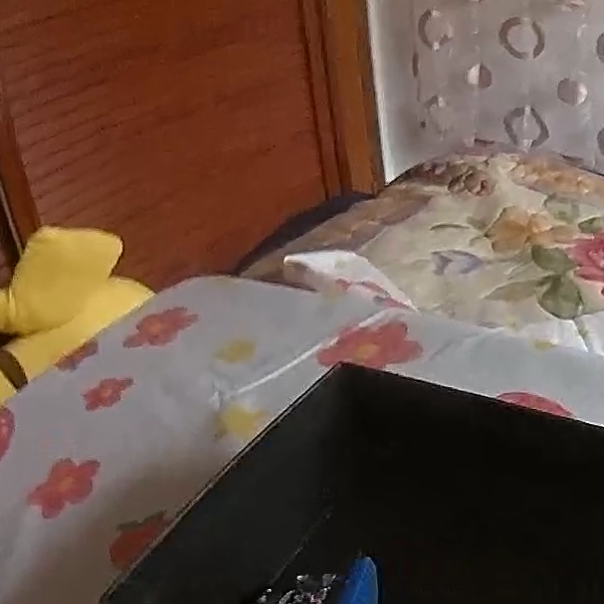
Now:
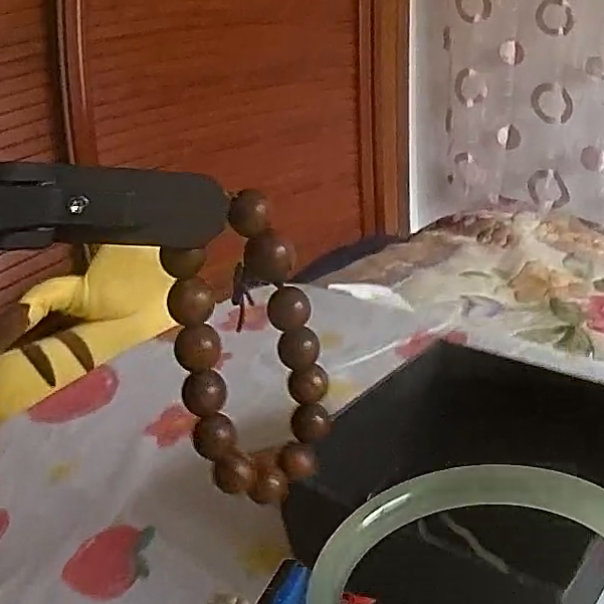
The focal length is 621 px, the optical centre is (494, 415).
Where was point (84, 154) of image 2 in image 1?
[5, 154]
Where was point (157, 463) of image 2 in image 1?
[38, 544]
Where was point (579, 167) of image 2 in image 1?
[556, 101]
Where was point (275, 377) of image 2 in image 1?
[175, 409]
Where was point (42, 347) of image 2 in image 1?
out of view
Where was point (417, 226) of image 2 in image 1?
[389, 178]
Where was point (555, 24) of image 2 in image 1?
out of view
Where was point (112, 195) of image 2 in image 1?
moved
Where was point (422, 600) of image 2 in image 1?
out of view
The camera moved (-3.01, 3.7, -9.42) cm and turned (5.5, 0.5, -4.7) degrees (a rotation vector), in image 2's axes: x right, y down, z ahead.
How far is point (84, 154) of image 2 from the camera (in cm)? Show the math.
In image 1: (5, 154)
Lens distortion: too large to triangulate
Depth by eye ≈ 69.8 cm
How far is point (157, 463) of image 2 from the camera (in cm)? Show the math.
In image 1: (38, 544)
Lens distortion: too large to triangulate
Depth by eye ≈ 31.7 cm
